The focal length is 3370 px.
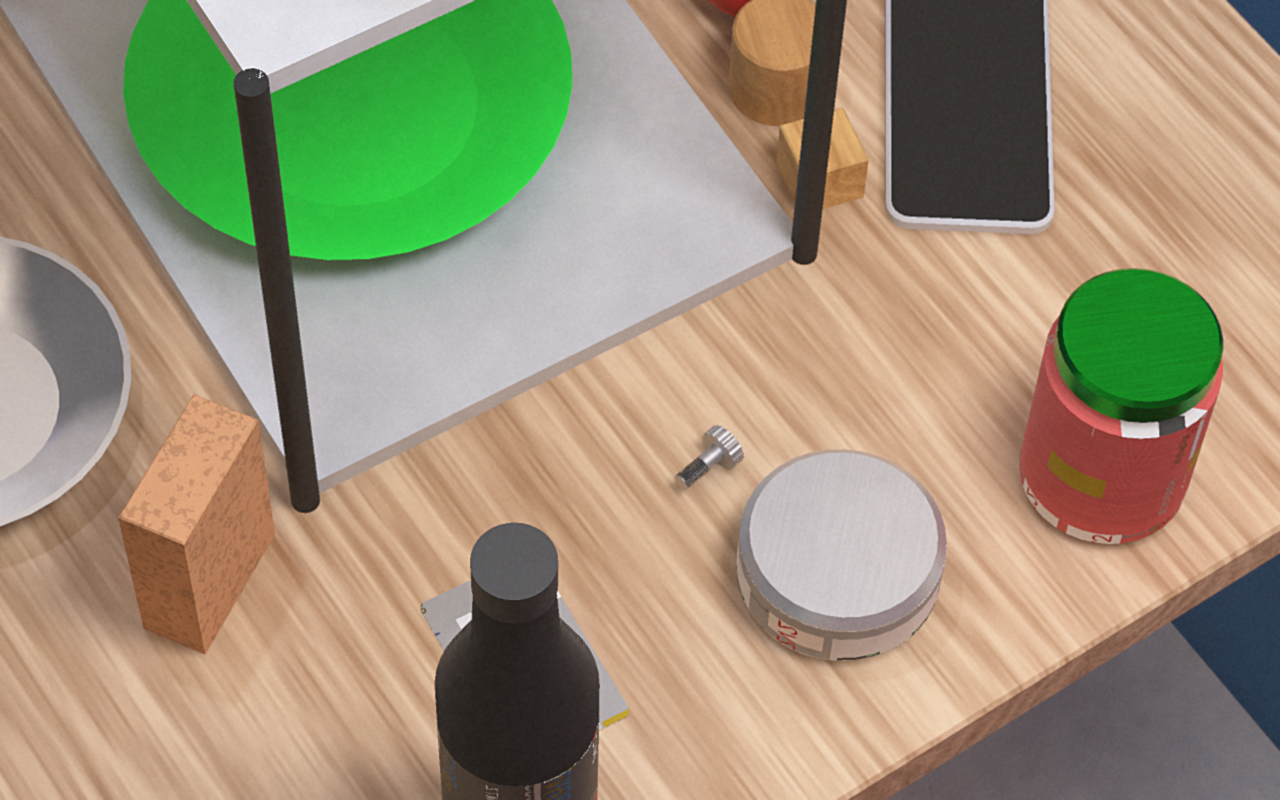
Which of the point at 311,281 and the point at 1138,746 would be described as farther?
the point at 1138,746

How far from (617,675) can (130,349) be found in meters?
0.262

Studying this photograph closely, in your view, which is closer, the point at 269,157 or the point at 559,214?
the point at 269,157

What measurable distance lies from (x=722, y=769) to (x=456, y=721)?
0.601 feet

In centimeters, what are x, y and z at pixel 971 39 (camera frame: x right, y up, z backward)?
(15.2, 16.5, -154.1)

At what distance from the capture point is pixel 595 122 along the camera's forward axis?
4.951 feet

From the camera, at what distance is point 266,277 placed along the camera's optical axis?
1.262m

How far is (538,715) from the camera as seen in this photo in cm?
119.4

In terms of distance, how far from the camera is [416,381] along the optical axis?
143.6cm

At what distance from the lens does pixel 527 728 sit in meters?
1.196

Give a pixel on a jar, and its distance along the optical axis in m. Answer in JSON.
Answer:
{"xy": [1121, 405], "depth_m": 1.321}

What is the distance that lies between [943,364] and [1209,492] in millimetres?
127

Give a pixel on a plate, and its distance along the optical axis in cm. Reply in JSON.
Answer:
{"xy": [360, 126], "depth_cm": 150.0}

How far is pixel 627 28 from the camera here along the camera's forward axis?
1.537 metres

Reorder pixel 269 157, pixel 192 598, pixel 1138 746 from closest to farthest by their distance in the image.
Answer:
1. pixel 269 157
2. pixel 192 598
3. pixel 1138 746

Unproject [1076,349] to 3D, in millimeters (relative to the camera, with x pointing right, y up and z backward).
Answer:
(173, 20, -1331)

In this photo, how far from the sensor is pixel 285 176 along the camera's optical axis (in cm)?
148.5

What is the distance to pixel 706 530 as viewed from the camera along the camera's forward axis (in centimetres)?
141.4

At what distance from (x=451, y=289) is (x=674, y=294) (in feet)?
0.318
